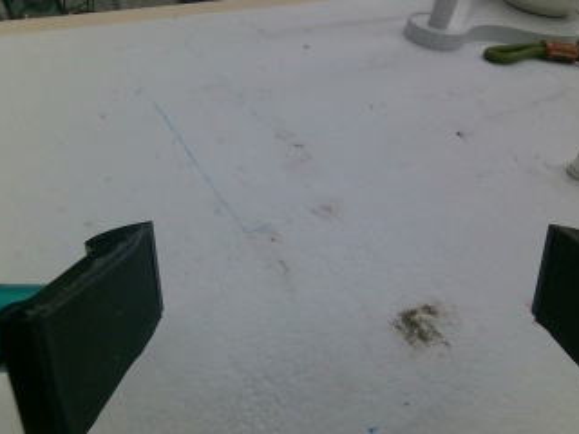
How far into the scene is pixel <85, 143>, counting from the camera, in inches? 9 inches
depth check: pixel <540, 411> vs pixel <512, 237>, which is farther pixel <512, 237>
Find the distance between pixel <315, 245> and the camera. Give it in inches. 7 inches
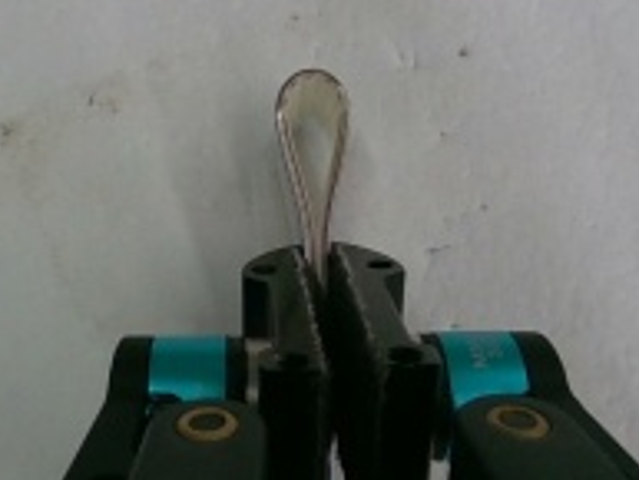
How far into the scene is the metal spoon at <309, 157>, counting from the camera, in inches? 5 inches
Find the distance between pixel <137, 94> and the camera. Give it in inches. 5 inches
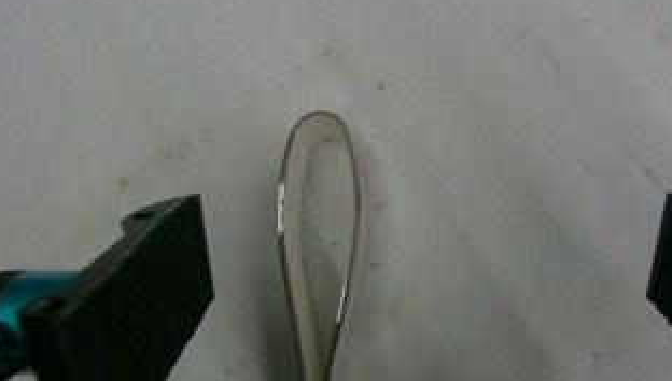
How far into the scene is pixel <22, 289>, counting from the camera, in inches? 3 inches
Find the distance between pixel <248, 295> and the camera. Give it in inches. 5 inches
